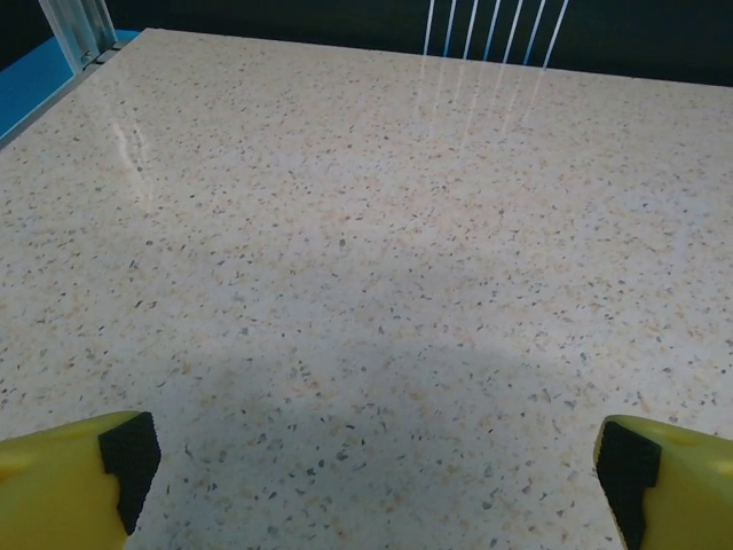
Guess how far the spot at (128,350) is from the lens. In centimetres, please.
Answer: About 18.7 centimetres from the camera.
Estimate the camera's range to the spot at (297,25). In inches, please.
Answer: Approximately 16.2 inches.
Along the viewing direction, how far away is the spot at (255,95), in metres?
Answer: The camera is 0.336 metres from the spot at (255,95).
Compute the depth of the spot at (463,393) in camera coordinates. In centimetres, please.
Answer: About 18.1 centimetres.
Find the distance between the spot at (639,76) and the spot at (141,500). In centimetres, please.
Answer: That's roughly 49.3 centimetres.
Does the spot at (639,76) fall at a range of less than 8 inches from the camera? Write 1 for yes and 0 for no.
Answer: 0
